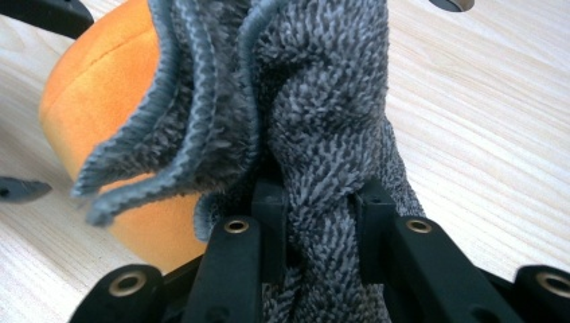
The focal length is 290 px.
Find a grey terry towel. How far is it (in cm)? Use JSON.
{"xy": [268, 86], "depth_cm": 7.8}
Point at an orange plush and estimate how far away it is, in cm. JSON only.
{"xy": [100, 80], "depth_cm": 8.5}
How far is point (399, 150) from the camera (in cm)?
20.4
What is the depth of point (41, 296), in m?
0.152
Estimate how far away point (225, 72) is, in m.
0.076
